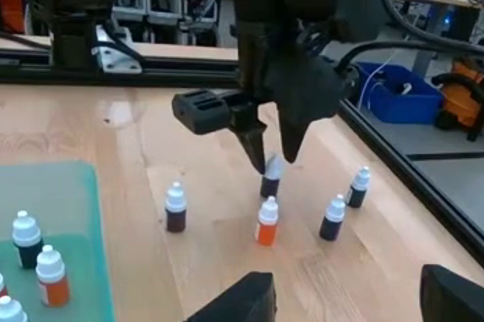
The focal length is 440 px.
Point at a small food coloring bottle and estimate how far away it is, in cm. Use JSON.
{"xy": [268, 215], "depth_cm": 40.1}
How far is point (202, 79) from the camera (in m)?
0.660
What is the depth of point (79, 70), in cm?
59.2
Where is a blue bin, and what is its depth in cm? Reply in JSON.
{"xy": [411, 108], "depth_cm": 277.1}
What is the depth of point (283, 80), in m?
0.376
